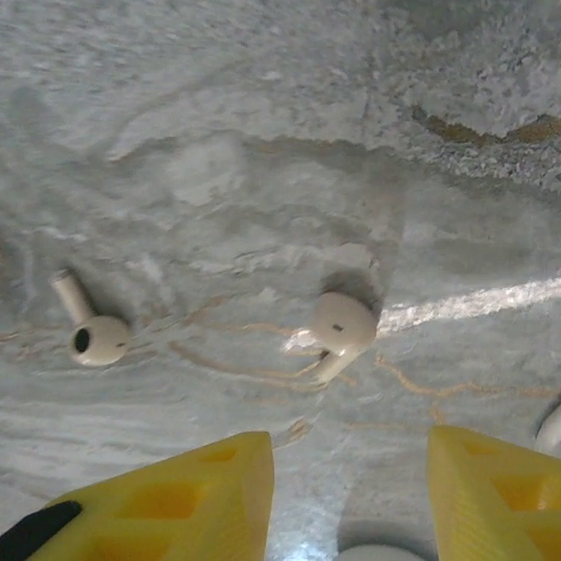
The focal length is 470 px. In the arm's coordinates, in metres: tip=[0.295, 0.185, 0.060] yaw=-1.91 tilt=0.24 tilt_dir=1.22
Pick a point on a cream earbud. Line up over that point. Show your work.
Cream earbud: at (345, 324)
Going straight down, the gripper lands at: (386, 334)
Gap right in the image ≈ -0.011 m
Gap up in the image ≈ 0.005 m
Image right, in the arm's axes = (cos(yaw), sin(yaw)) = (cos(-1.91), sin(-1.91)) = (-0.333, -0.943)
Image up, in the arm's axes = (-sin(yaw), cos(yaw)) = (0.943, -0.333)
Move = gap right * image right + gap up * image up = -0.011 * (-0.333, -0.943) + 0.005 * (0.943, -0.333) = (0.008, 0.009) m
New position = tip + move = (0.295, 0.185) + (0.008, 0.009) = (0.303, 0.194) m
Length of the move = sqrt(0.008^2 + 0.009^2) = 0.012 m
Lined up before the move (within 0.02 m)? 0.012 < 0.02, so yes
